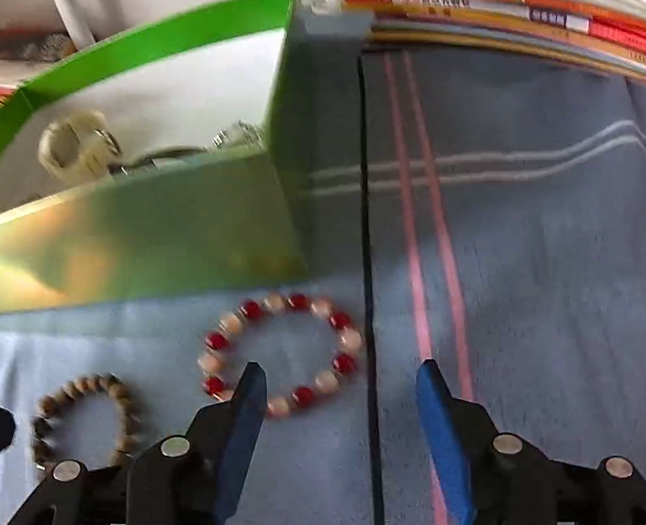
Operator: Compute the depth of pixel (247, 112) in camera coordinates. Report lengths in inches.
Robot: 10.3 inches.
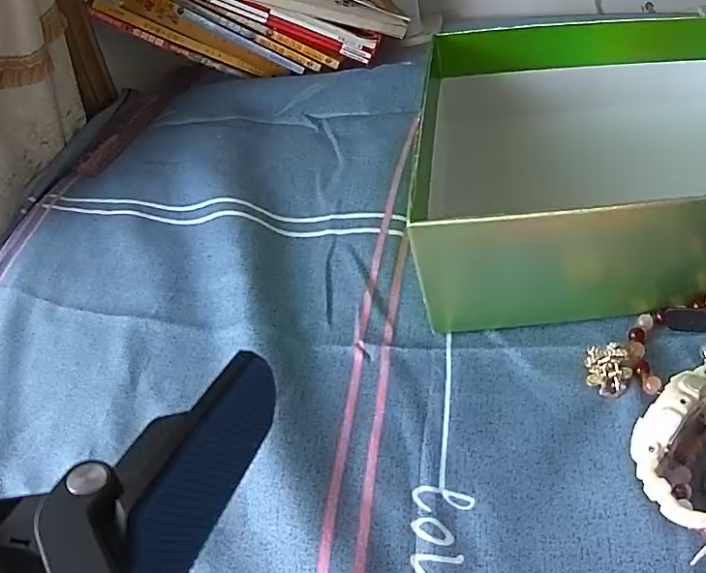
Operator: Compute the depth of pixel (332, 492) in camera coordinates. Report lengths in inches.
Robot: 9.8 inches.
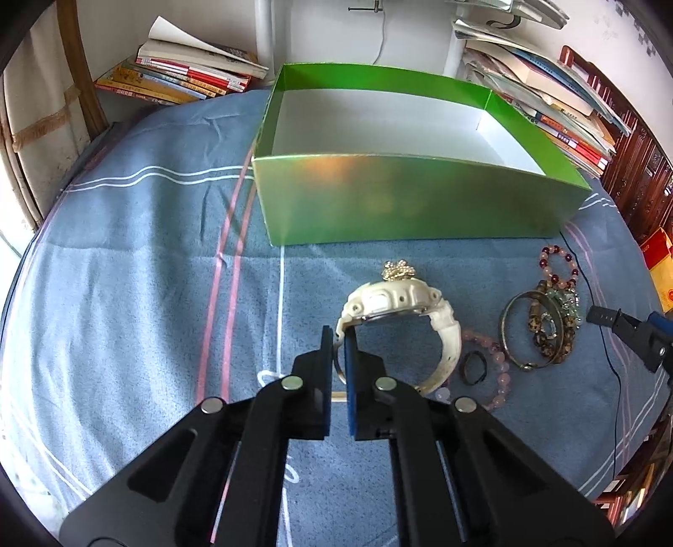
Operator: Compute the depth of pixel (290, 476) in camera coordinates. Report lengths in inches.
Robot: 3.9 inches.
